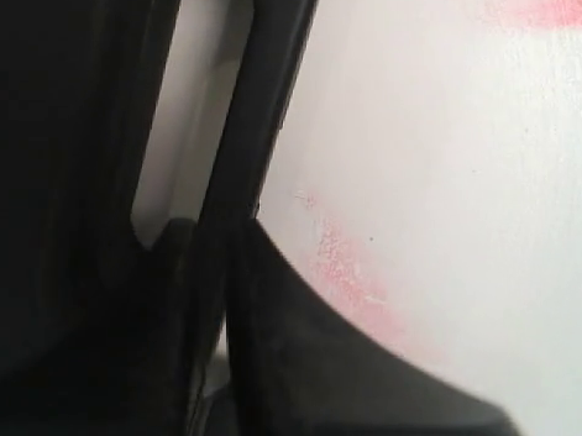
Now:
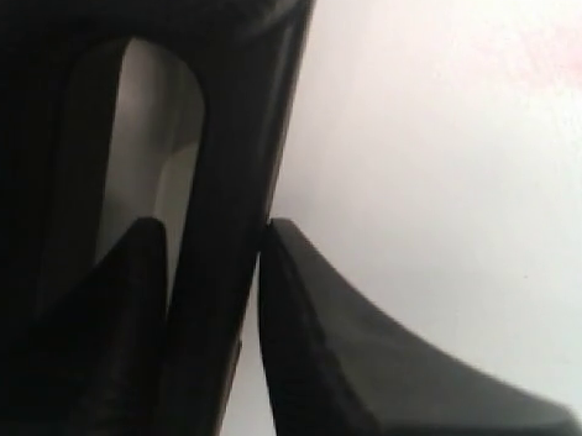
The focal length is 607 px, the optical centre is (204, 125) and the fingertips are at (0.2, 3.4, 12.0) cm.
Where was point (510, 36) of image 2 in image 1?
out of view
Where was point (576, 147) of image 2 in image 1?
[514, 72]
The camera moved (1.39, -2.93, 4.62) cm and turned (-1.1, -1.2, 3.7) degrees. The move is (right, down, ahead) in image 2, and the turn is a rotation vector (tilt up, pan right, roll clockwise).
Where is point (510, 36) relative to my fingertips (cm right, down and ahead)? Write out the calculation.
Same point in image 1: out of view, so can't triangulate
Depth by eye ≈ 12.7 cm
Right of the camera = (x − centre x) × depth / focal length = (510 − 204) × 12.7 / 607 = 6.4 cm
Down from the camera = (y − centre y) × depth / focal length = (36 − 125) × 12.7 / 607 = -1.9 cm
Offset = (right, down, depth) − fingertips = (6.4, -1.9, 12.7) − (0.2, 3.4, 12.0) = (6.2, -5.3, 0.7) cm
Is that point where the fingertips would close? no
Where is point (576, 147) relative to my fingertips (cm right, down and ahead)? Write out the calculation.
Same point in image 1: (514, 72)
Lens distortion: small
With the camera's turn undone = (514, 72) rotated by (1.1, 1.2, -3.7) degrees = (526, 39)
Shift in y = 39 − 147 = -108 px
Pixels from centre = 39 − 125 = -86 px
Depth = (focal length × move down − pixels from centre × move ahead) / shift = (607 × (-2.93) − (-86) × 4.62) / (-108) = (-1778.51 − (-397.32)) / (-108) = -1381.19 / (-108) = 12.8 cm
Right of the camera = (x − centre x) × depth / focal length = (576 − 204) × 12.8 / 607 = 7.8 cm
Down from the camera = (y − centre y) × depth / focal length = (147 − 125) × 12.8 / 607 = 0.5 cm
Offset = (right, down, depth) − fingertips = (7.8, 0.5, 12.8) − (0.2, 3.4, 12.0) = (7.6, -2.9, 0.8) cm
Is that point where the fingertips would close? no
